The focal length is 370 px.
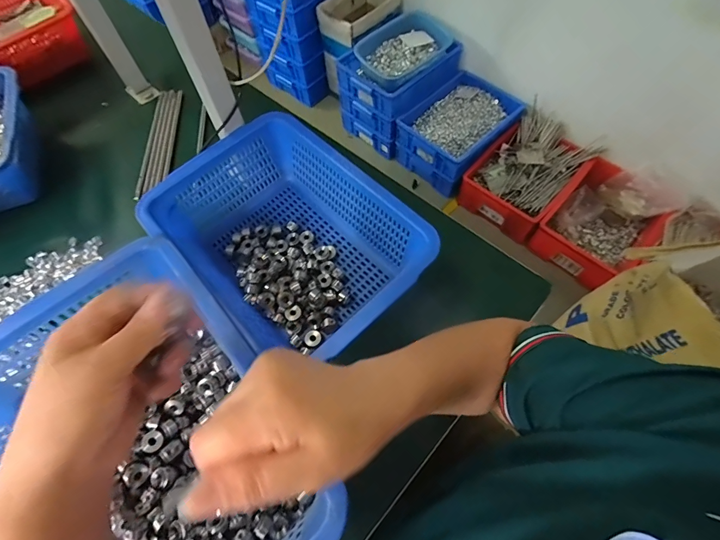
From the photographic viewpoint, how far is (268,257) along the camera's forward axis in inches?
18.99

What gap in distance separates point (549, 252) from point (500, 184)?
0.31m

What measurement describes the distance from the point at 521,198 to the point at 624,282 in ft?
1.75

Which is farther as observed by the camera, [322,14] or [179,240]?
[322,14]

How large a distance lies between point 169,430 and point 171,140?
0.46 m

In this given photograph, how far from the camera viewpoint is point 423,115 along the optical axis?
1.58 metres

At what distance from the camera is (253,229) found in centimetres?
52.6

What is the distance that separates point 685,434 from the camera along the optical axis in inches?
7.83

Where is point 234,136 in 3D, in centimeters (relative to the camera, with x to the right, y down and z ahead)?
(-16.7, -17.8, 49.3)

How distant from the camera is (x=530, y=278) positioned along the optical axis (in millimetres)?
484

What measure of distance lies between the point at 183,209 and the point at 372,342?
0.34 m

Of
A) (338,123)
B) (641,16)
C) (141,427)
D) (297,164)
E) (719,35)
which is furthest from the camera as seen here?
(338,123)

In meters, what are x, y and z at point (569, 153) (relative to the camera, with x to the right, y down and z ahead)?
(0.825, -0.458, 1.461)

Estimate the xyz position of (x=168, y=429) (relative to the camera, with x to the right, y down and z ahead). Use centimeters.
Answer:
(-20.0, 16.7, 38.8)

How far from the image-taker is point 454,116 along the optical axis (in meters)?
1.55

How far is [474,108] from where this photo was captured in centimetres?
159.9

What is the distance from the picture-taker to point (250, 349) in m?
0.35

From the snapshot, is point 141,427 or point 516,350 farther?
point 141,427

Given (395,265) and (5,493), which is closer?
(5,493)

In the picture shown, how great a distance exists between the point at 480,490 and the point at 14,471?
29.3 centimetres

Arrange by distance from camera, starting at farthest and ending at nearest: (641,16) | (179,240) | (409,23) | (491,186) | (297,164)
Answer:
(409,23), (491,186), (297,164), (179,240), (641,16)

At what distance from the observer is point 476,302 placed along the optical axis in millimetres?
530

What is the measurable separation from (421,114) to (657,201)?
3.041ft
